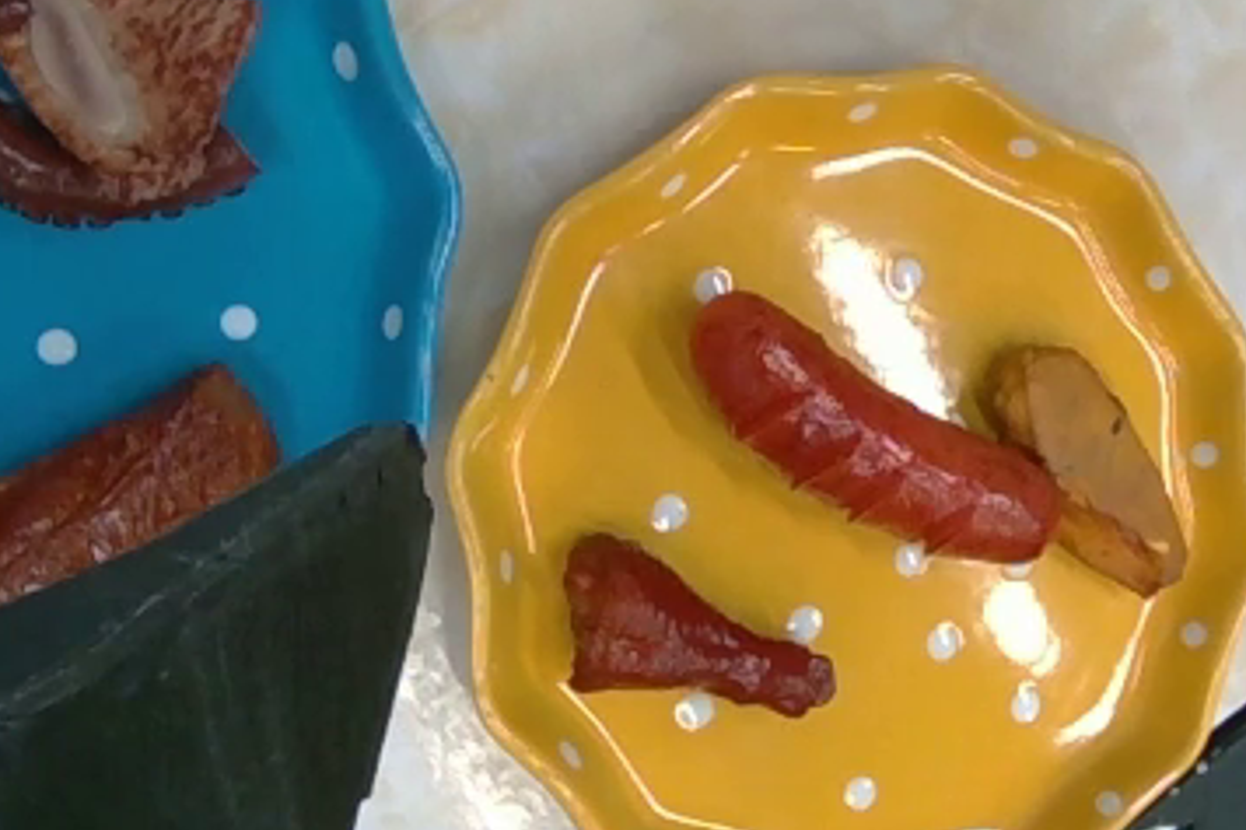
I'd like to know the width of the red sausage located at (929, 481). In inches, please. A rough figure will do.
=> 1 inch.
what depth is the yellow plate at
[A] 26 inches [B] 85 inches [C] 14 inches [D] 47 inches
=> C
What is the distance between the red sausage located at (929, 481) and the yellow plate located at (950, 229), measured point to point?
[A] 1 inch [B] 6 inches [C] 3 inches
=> C
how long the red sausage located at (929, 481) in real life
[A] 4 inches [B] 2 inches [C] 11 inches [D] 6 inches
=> A
